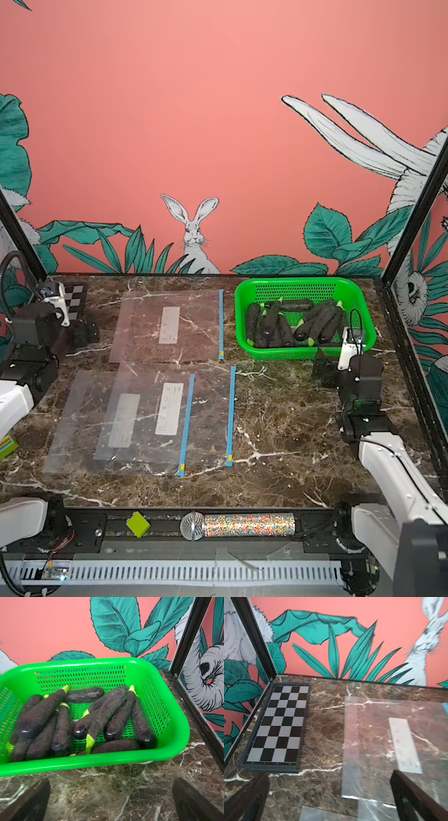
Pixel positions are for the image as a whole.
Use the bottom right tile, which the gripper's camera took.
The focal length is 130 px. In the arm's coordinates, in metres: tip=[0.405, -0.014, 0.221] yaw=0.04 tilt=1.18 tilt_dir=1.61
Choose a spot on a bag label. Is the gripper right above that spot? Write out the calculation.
Bag label: pixel (405, 744)
Where the gripper would land: (328, 803)
Gap right in the image: about 0.203 m
Gap up in the image: about 0.118 m
Image right, in the arm's axes = (cos(yaw), sin(yaw)) = (cos(0.04), sin(0.04)) = (0.999, 0.040)
Image up, in the arm's axes = (-sin(yaw), cos(yaw)) = (-0.040, 0.999)
Move = gap right * image right + gap up * image up = 0.203 * (0.999, 0.040) + 0.118 * (-0.040, 0.999) = (0.198, 0.126) m
New position = tip + move = (0.405, -0.014) + (0.198, 0.126) = (0.603, 0.112) m
Distance to move = sqrt(0.198^2 + 0.126^2) = 0.235 m
Lined up (within 0.02 m)? 0.235 >= 0.02, so no
